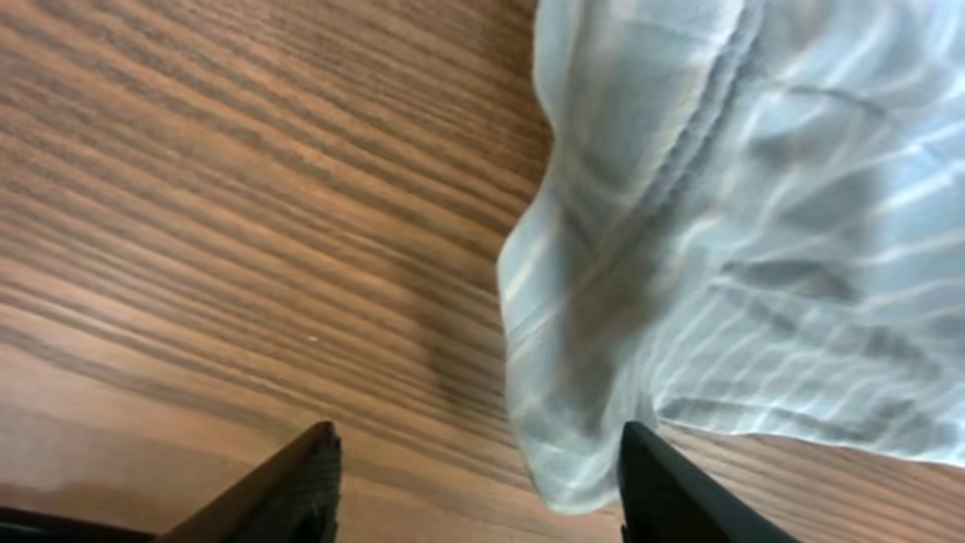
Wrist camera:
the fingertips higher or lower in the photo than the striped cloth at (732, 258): lower
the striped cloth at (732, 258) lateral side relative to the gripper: right
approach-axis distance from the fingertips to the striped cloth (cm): 3
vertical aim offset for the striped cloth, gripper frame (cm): up 3
